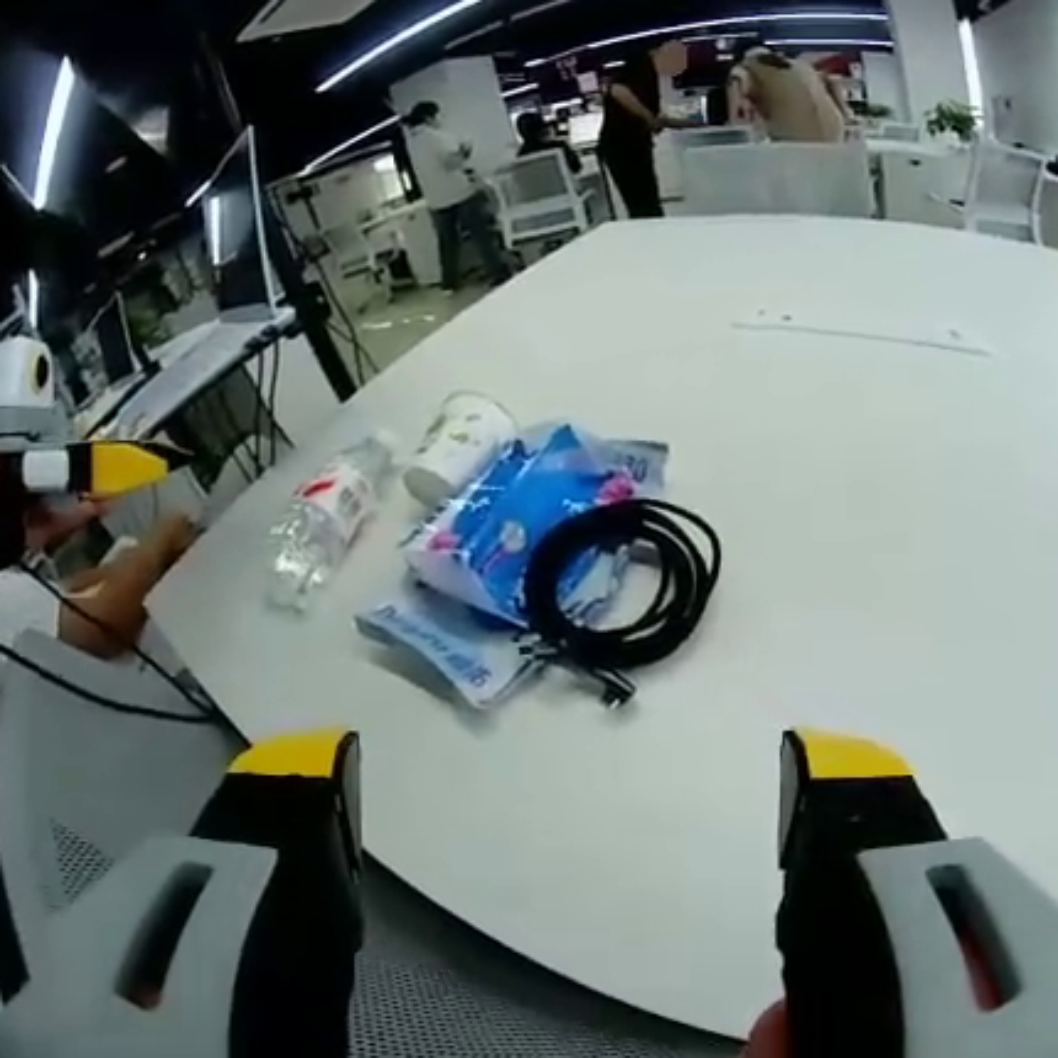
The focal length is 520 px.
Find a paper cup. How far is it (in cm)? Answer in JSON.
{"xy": [473, 426], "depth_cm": 38.3}
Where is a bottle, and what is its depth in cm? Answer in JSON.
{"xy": [326, 513], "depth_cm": 37.3}
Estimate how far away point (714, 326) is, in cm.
54.2
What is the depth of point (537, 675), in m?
0.27
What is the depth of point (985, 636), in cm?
20.2
